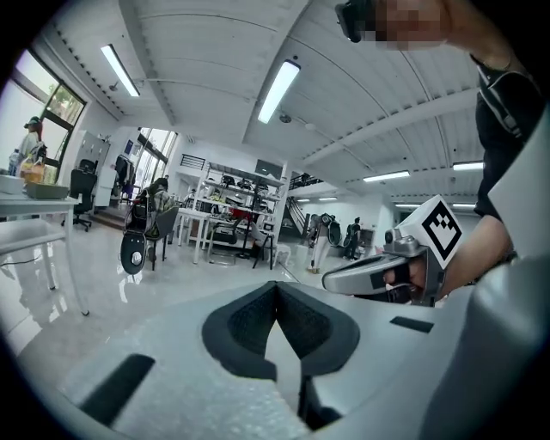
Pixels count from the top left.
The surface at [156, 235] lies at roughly 1194 millimeters from the camera.
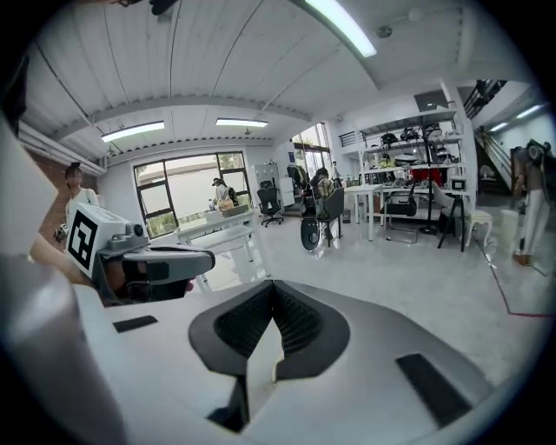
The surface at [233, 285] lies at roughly 1389 millimeters from the camera.
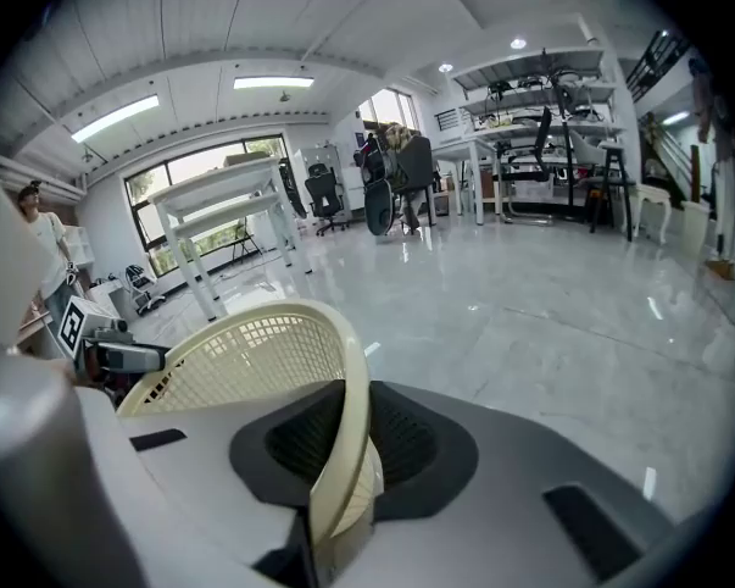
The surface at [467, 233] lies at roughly 1309 millimeters from the camera.
